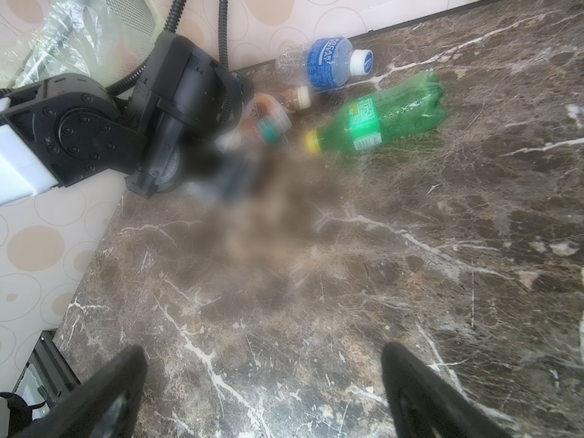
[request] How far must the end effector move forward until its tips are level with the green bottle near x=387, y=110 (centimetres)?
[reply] 24.2 cm.
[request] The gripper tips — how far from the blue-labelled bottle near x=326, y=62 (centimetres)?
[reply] 39.3 cm.
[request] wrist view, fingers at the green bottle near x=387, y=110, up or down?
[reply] Up.
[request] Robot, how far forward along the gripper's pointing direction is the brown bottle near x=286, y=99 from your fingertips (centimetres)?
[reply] 38.7 cm.
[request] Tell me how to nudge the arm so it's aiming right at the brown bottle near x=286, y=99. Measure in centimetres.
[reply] Right by 4.4 cm; up by 6.7 cm.
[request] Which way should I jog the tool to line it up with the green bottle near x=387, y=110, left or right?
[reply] Right.
